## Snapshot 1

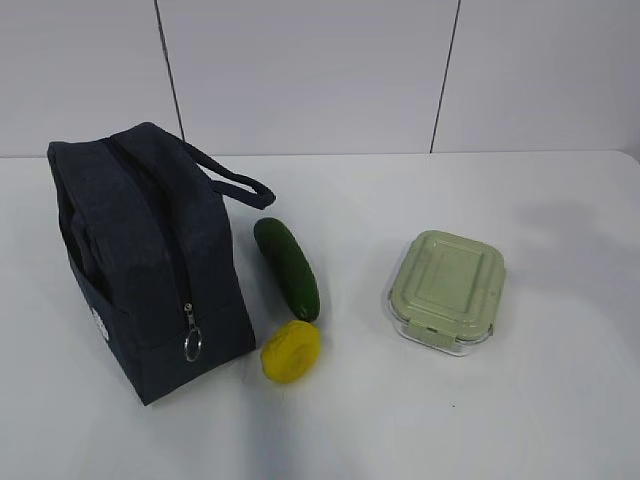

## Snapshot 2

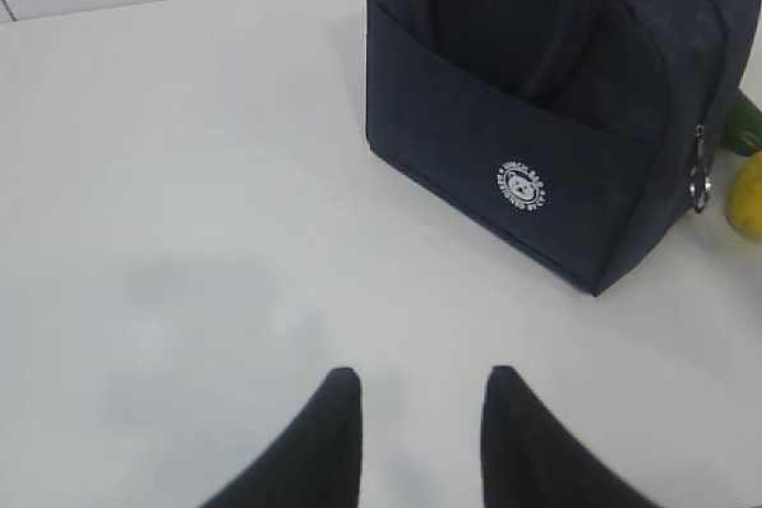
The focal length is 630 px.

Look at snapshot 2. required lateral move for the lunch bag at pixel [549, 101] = right
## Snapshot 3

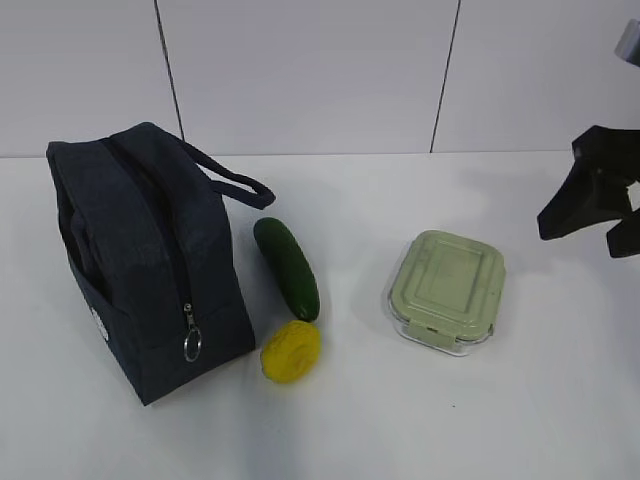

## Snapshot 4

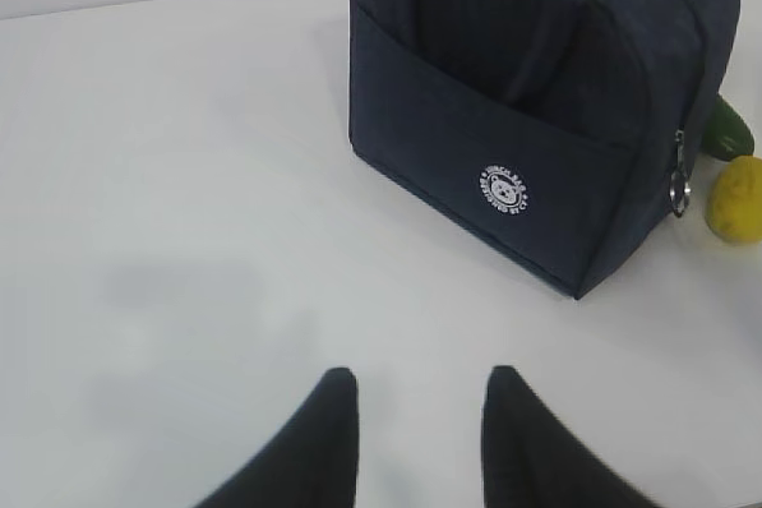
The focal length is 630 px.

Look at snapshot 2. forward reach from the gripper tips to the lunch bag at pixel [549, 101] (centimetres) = 23.4
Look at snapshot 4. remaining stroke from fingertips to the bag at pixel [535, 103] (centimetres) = 23.2
